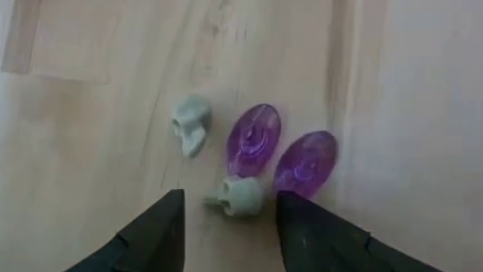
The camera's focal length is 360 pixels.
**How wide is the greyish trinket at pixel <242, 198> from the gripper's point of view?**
1.1 centimetres, roughly.

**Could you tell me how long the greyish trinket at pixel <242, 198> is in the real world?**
Maybe 1.7 centimetres.

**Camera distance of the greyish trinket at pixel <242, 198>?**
Roughly 10.7 centimetres from the viewpoint.

